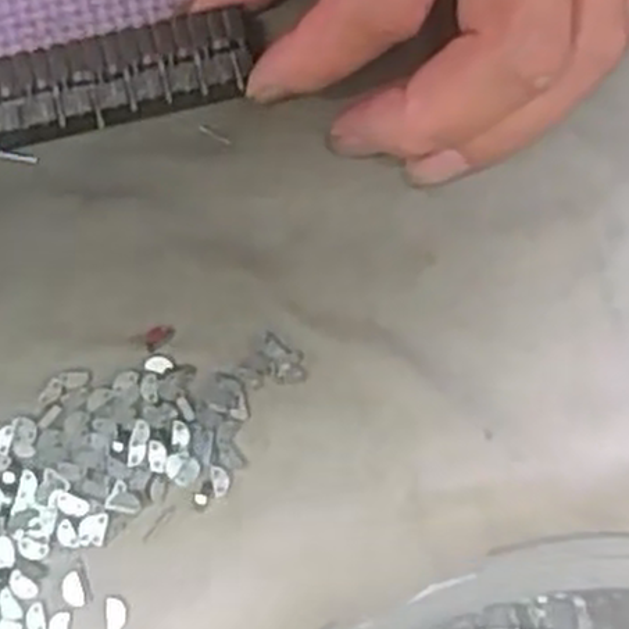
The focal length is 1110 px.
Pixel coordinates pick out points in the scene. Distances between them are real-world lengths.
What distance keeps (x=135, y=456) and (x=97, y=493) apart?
0.43 inches

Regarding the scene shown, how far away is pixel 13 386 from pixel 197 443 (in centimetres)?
4.1

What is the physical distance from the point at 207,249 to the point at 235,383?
3.1 cm

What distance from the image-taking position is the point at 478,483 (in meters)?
0.23

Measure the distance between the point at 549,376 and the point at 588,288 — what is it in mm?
22

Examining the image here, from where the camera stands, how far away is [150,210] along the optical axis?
9.72 inches

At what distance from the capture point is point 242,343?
0.24m

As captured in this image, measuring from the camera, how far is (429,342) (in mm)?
238

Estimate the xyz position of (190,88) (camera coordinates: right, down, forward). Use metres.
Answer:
(-0.027, -0.050, 0.243)

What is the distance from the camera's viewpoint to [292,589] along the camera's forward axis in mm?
227

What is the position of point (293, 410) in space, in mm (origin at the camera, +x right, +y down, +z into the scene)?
(-4, 20, 237)

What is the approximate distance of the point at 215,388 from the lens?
9.33 inches

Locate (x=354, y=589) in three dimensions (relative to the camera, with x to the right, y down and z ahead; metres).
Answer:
(0.008, 0.056, 0.226)

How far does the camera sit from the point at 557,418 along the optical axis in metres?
0.23

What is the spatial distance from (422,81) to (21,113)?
3.49 inches

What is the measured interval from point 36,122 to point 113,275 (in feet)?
0.12

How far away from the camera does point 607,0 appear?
22.0 cm

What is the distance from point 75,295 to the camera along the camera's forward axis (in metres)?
0.24

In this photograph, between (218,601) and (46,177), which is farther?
(46,177)
